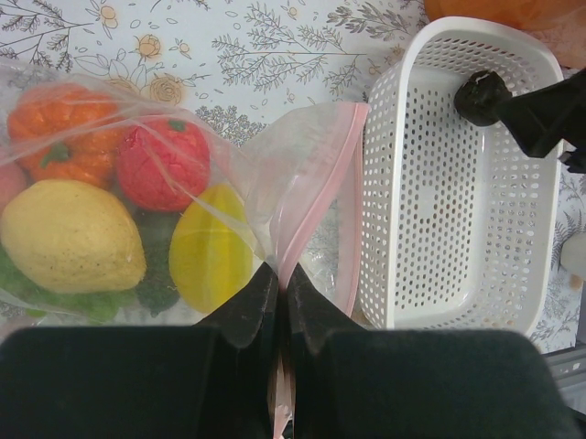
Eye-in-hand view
- Give me the depth of point (312, 318). Use a full sentence.
- The distance from the camera to point (312, 318) is 8.3 cm.
- Point (482, 301) — depth? Use a full sentence.
- From the lens, point (482, 301) is about 48.0 cm away.
- Say the depth of point (492, 241). Use a full sentence.
- Point (492, 241) appears at a camera distance of 47.4 cm.
- How far is point (163, 295) from point (312, 318)? Use a full sentence.
- The straight-line distance between point (163, 295) and point (312, 318) is 22.6 cm.
- I need the actual distance from point (492, 241) to point (544, 24), not the on-screen one. Use a full sentence.
- Point (492, 241) and point (544, 24) are 25.4 cm apart.
- Which is the closer of the two, point (544, 24) or point (163, 295)? Use a full sentence.
- Of point (163, 295) and point (544, 24), the one nearer the lens is point (163, 295).
- checking depth order, point (64, 123) or point (512, 78) nearer the camera? Use a full sentence.
- Of point (64, 123) and point (512, 78), the one in front from the camera's view is point (64, 123).
